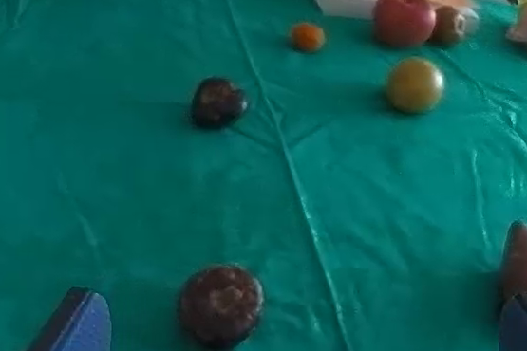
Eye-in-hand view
- How much jaw opening does the dark wrinkled fruit @ (220, 302) require (millimeters)? Number only.
= 43
- What depth would a depth sensor at the camera report for the dark wrinkled fruit @ (220, 302) (millimeters)? Number only.
= 273
